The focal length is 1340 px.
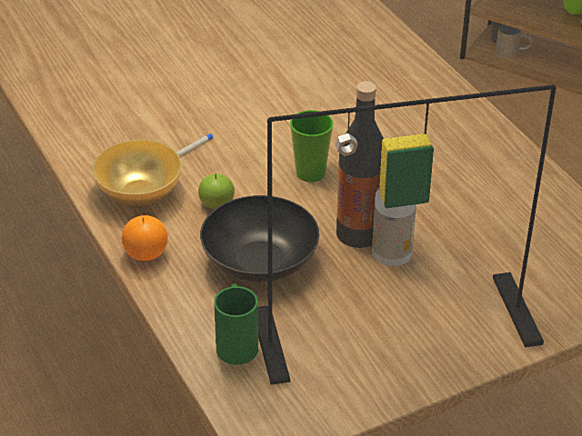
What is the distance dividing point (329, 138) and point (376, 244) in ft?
0.759

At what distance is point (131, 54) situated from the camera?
105.36 inches

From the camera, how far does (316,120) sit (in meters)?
2.355

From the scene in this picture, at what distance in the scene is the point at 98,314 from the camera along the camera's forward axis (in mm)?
3091

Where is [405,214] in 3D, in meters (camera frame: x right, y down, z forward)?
(0.182, -0.005, 2.137)

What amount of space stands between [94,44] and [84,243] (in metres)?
0.718

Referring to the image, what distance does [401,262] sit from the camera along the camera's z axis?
2.204 meters

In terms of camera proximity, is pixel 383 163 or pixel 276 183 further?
pixel 276 183

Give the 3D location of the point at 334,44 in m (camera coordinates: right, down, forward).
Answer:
(0.087, -0.350, 2.707)

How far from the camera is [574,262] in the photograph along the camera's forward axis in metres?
2.217

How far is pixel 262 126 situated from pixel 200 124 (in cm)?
11.6

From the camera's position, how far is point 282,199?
224.7 cm

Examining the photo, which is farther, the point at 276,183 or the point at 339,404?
the point at 276,183

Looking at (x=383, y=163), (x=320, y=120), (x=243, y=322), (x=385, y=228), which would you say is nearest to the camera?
(x=383, y=163)

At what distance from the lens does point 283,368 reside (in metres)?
2.014

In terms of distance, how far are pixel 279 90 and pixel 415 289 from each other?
0.598m

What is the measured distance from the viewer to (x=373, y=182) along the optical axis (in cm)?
215.2

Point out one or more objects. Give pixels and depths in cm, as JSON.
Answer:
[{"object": "pen", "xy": [195, 144], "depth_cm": 243.6}, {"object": "sponge", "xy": [406, 171], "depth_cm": 184.5}]
